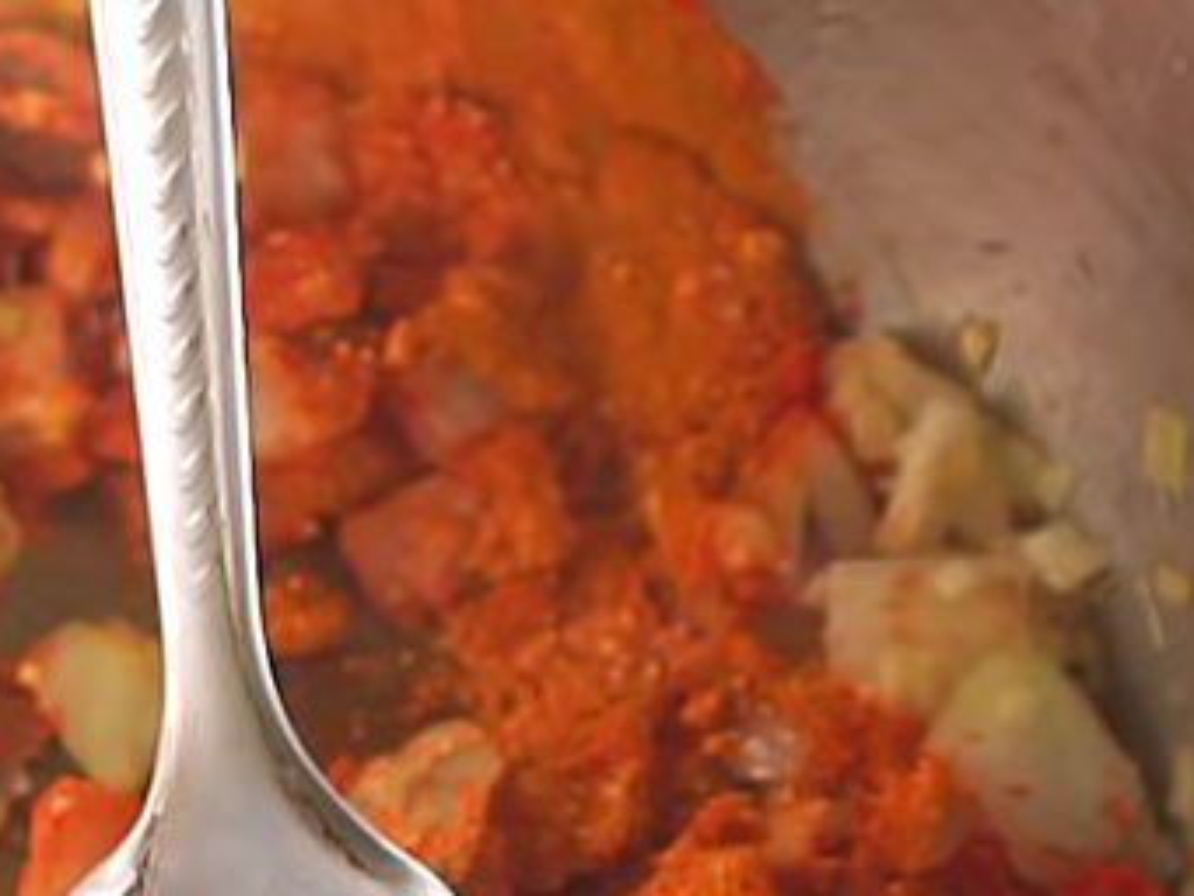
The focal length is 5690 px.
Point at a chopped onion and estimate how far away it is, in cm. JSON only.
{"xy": [1041, 764], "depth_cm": 45.9}
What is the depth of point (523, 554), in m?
0.475
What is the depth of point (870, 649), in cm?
46.8
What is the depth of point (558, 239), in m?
0.479
